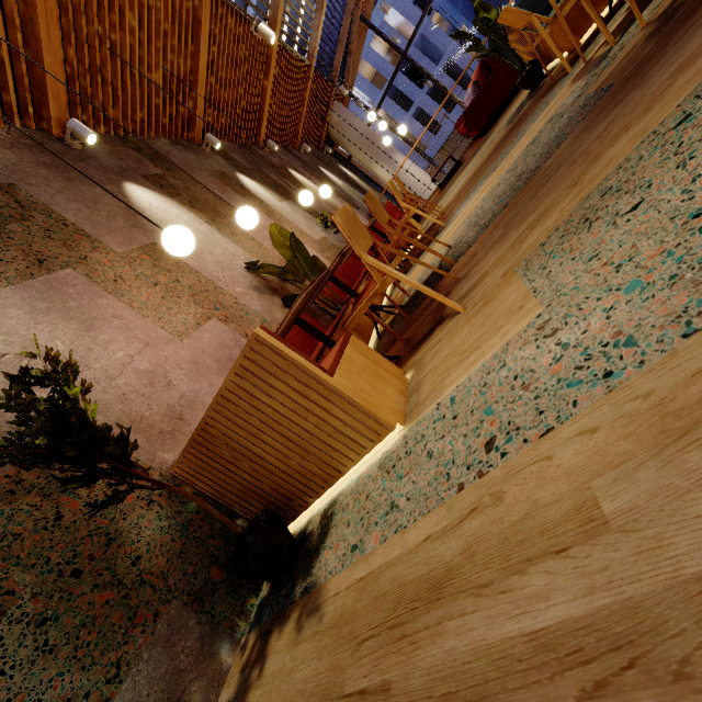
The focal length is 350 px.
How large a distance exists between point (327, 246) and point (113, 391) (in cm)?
479

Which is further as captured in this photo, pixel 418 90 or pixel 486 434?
pixel 418 90

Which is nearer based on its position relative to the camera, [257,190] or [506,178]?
[506,178]

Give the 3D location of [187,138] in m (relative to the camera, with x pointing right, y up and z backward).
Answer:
(-2.85, 3.69, -6.11)

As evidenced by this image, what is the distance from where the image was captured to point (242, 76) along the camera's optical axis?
7.02 metres

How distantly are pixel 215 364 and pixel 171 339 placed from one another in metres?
0.39

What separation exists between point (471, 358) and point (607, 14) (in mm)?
4415

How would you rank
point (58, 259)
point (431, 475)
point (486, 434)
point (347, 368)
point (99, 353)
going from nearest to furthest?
point (486, 434) → point (431, 475) → point (347, 368) → point (99, 353) → point (58, 259)

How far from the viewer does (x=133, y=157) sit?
455cm

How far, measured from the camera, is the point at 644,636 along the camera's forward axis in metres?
0.48

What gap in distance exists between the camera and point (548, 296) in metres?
1.22

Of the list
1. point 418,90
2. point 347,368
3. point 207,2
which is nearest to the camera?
point 347,368

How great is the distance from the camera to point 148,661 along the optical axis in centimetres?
152

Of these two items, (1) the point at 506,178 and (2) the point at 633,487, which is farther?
(1) the point at 506,178

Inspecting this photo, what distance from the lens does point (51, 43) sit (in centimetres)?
351

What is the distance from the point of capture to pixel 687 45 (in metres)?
1.49

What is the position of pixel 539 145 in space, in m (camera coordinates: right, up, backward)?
(1.42, 1.55, -2.65)

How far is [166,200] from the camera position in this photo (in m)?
4.28

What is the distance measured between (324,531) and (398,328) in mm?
1760

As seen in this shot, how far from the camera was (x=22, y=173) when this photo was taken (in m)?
3.17

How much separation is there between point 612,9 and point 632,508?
5.00m

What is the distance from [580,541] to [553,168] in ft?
6.95

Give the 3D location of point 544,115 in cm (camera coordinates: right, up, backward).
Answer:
(172, 210, -313)
